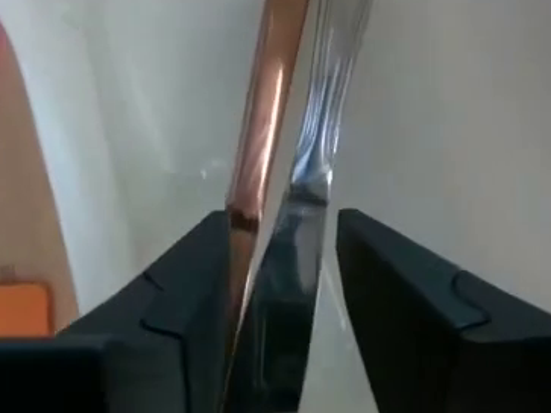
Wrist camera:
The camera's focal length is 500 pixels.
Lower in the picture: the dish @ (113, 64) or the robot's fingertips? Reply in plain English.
In the picture, the robot's fingertips appear lower than the dish @ (113, 64).

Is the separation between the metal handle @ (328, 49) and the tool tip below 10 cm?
yes

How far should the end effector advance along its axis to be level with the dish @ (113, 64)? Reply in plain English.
The gripper's remaining advance to be level with the dish @ (113, 64) is 9.0 cm.

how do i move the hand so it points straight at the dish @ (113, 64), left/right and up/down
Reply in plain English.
Centering the claw on the dish @ (113, 64) means moving it 6.1 cm to the left and 2.1 cm up.

